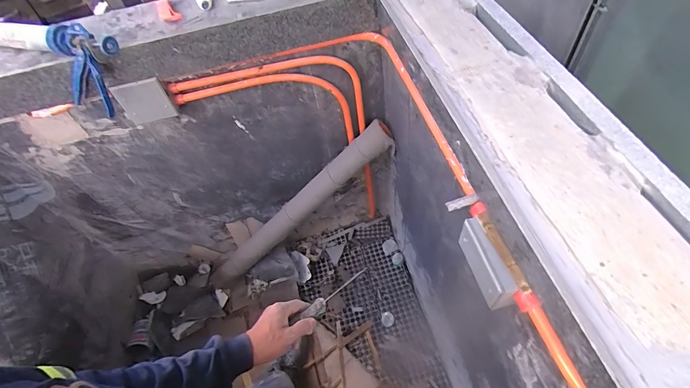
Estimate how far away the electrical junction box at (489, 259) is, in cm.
51.4
